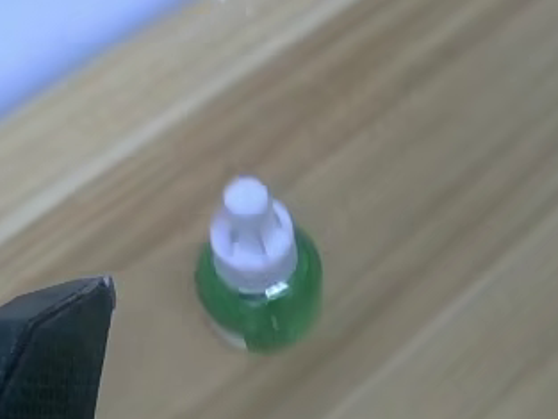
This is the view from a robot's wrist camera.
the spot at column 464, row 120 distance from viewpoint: 0.307 m.
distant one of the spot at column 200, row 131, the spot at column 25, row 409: The spot at column 200, row 131.
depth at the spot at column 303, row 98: 0.321 m.
